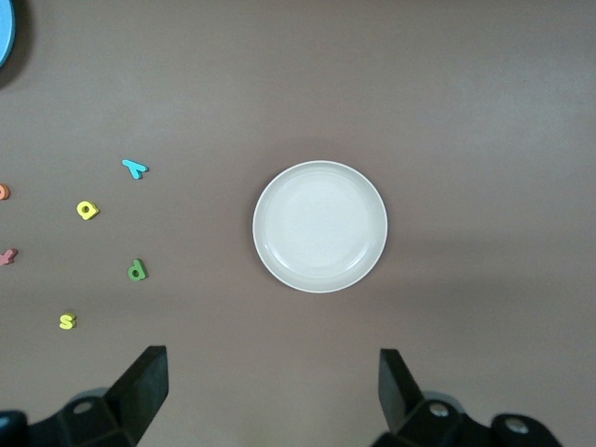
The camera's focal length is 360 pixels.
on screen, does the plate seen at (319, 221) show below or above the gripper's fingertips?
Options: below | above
above
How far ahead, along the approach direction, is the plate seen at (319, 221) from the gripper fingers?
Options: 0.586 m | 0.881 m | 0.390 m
0.390 m
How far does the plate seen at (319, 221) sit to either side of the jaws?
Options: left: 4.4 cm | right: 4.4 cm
right: 4.4 cm
